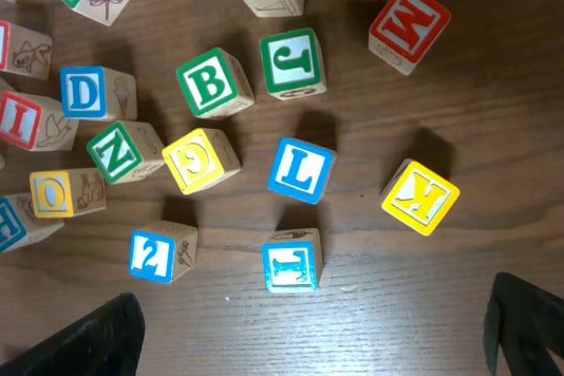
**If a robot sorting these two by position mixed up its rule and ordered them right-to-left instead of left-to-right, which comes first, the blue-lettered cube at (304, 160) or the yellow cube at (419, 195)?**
The yellow cube.

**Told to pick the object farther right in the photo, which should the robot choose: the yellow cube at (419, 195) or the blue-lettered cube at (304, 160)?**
The yellow cube.

